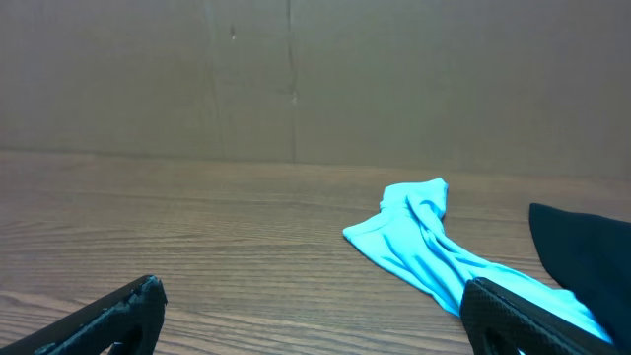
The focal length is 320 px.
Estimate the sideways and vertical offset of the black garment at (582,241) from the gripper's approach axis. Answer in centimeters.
33.2 cm right / 16.5 cm down.
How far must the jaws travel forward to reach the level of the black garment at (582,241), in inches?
10.0 in.
